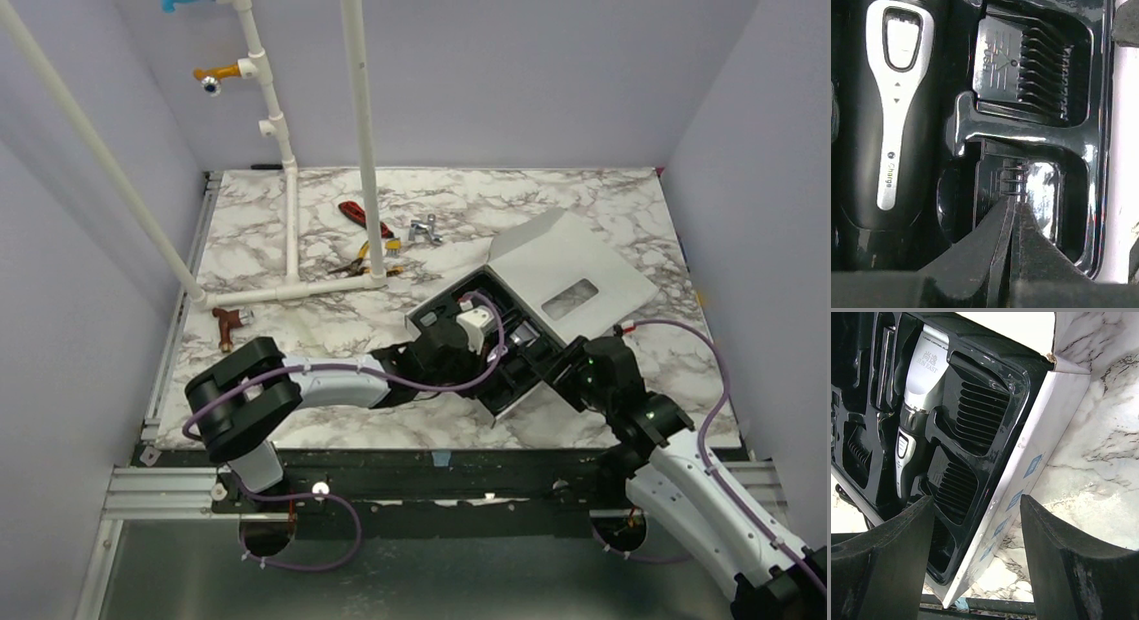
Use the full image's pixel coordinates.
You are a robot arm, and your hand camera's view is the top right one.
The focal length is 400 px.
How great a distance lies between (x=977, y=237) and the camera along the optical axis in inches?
4.05

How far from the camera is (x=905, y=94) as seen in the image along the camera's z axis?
149 mm

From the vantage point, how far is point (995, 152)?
16.2cm

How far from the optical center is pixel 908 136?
0.151 meters

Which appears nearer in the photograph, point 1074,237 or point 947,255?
point 947,255

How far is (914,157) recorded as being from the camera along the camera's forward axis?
0.152 meters

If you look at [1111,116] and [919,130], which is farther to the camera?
[1111,116]

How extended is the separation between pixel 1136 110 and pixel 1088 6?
0.328ft

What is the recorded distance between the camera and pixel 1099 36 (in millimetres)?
177

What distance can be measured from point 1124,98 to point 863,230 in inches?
4.84

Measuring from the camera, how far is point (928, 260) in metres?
0.154

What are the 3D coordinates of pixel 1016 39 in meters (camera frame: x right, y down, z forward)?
(0.014, -0.049, 0.170)

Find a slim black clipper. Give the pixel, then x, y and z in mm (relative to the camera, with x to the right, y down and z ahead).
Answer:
[895, 88], at (-32, -24, 148)

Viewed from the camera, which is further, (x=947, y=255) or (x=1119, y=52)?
(x=1119, y=52)

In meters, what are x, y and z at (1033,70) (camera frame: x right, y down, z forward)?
(0.021, -0.036, 0.170)

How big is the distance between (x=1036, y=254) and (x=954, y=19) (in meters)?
0.110

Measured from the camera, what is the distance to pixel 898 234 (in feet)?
0.492

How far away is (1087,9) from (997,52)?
1.89 inches
